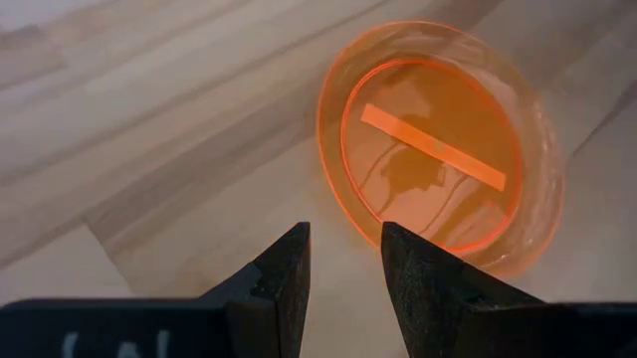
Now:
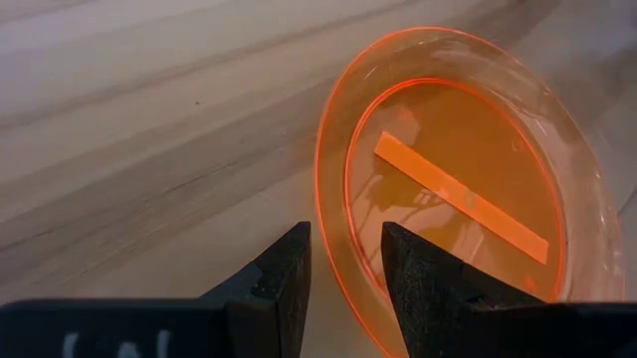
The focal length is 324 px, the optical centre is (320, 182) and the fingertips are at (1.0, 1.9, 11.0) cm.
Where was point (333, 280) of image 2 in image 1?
[348, 223]
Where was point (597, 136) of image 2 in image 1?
[553, 93]
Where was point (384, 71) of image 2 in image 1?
[366, 59]
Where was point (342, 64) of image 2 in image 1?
[331, 59]
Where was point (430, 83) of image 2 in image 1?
[404, 63]
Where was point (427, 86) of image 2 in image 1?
[402, 66]
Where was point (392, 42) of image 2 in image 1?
[371, 37]
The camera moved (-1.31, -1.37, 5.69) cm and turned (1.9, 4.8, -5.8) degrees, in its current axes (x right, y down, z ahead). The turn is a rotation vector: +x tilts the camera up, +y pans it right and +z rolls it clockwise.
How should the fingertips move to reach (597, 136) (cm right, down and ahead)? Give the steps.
Match in image 1: (553, 93)
Lens distortion: small
With the camera's turn undone = (553, 93) rotated by (-1.9, -4.8, 5.8) degrees = (519, 130)
Shift in x = 519 − 597 = -78 px
Pixels from centre = 519 − 320 = 199 px
Depth = (focal length × move right − pixels from centre × move ahead) / shift = (324 × (-1.31) − 199 × 5.69) / (-78) = (-424.44 − 1132.31) / (-78) = -1556.75 / (-78) = 20.0 cm
Right of the camera ≈ 17.4 cm
Down from the camera ≈ -2.9 cm
From the fingertips = (right, down, depth) − fingertips = (17.4, -2.9, 20.0) − (1.0, 1.9, 11.0) = (16.4, -4.8, 9.0) cm
Between the fingers? no
